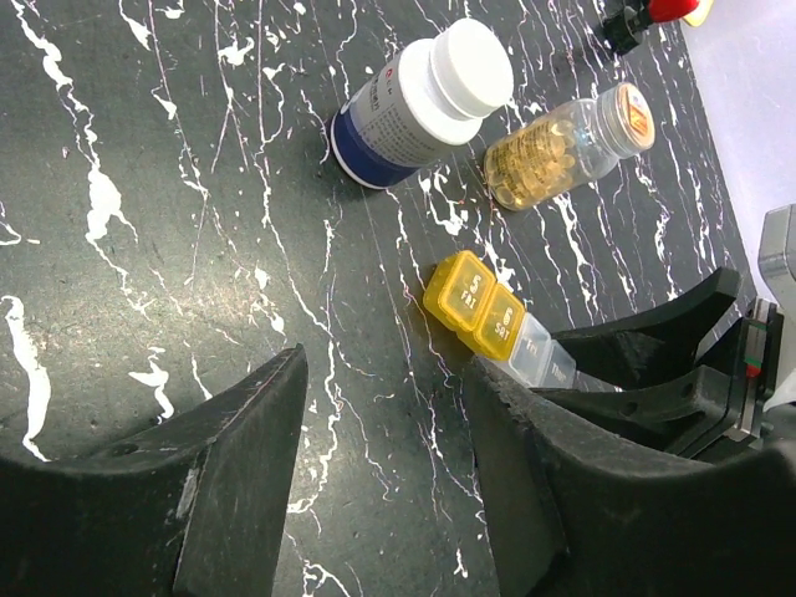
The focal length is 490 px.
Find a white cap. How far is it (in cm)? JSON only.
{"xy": [470, 67], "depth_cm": 19.8}
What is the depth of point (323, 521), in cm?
21.8
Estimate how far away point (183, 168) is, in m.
0.21
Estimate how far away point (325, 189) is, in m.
0.25
